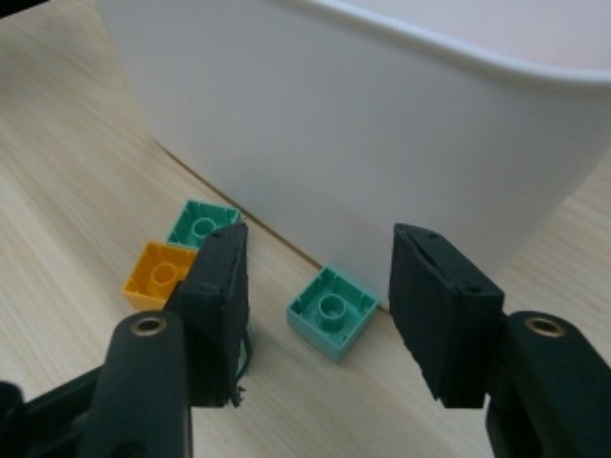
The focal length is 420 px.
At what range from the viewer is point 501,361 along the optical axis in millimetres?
71

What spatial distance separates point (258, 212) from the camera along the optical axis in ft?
0.759

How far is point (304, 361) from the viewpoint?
20.2 cm

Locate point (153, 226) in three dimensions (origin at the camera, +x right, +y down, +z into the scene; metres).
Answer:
(-0.093, -0.002, 0.248)

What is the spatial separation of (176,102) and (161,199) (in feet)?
0.242

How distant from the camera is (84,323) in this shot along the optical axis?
21.0 cm

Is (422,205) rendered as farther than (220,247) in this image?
Yes

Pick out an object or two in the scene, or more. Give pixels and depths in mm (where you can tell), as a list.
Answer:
- teal brick (333, 312): 206 mm
- green brick (203, 226)
- orange brick (159, 275): 207 mm

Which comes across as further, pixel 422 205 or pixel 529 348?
pixel 422 205

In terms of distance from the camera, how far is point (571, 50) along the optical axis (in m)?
0.235

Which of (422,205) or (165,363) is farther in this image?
(422,205)

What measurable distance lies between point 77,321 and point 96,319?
1.0 cm

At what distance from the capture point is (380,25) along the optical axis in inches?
4.07

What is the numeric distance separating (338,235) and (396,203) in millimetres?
47

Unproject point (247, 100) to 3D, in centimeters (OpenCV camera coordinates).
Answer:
(-2.3, -5.1, 16.5)

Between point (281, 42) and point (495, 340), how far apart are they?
0.104 m

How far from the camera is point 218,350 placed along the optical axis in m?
0.073

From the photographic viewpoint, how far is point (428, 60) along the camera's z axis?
10.2 centimetres
